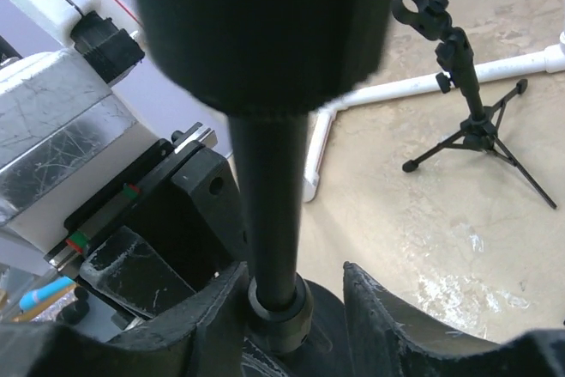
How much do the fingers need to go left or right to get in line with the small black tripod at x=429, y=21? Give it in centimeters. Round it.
Right: 12 cm.
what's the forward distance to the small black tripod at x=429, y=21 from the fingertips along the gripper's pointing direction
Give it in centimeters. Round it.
27 cm.
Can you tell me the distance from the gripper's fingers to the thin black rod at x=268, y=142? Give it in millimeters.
99 mm.
